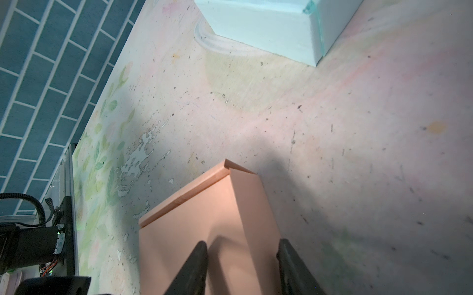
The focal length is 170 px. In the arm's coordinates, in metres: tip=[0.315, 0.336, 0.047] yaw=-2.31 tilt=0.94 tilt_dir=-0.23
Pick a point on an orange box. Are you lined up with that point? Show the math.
Orange box: at (217, 211)
Where the gripper would land if it went straight down: (238, 249)
Error right in the image ≈ -0.008 m
Error up in the image ≈ 0.019 m
Image right, in the arm's axes = (cos(yaw), sin(yaw)) = (cos(-2.31), sin(-2.31)) = (-0.674, -0.739)
Image up, in the arm's axes = (-sin(yaw), cos(yaw)) = (0.739, -0.674)
Move = error right × image right + error up × image up = -0.008 × (-0.674, -0.739) + 0.019 × (0.739, -0.674) = (0.019, -0.007) m
Goal = tip + move = (0.315, 0.336) + (0.019, -0.007) = (0.334, 0.329) m
Length of the move = √(0.019² + (-0.007)²) = 0.02025 m
Lined up (within 0.02 m)? 0.02025 ≥ 0.02, so no
